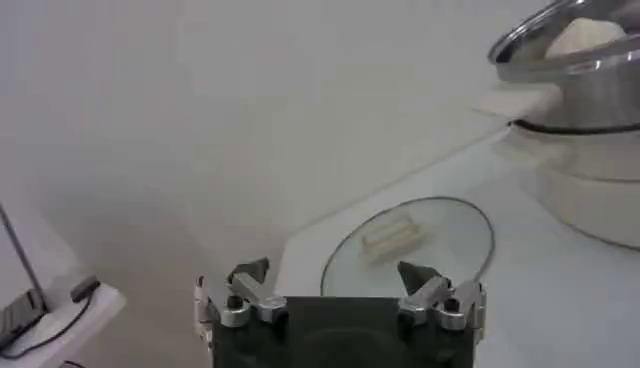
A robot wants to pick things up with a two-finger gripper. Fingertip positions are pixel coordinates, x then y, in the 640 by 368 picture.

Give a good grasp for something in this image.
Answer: [[407, 254], [422, 217]]

